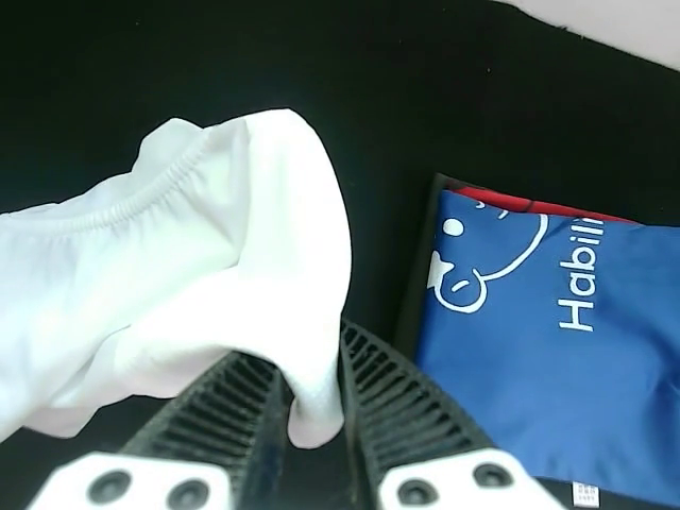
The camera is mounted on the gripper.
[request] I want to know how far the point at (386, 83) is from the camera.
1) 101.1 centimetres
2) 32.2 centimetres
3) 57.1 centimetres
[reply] 2
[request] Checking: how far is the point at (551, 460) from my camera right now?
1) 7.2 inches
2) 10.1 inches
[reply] 2
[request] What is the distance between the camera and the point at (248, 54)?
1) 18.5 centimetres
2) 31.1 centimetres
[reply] 2
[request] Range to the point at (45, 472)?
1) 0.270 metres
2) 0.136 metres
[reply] 1
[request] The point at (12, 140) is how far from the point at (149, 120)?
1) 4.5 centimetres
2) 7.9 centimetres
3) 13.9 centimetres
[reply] 2
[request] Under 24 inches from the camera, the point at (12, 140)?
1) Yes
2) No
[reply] 1
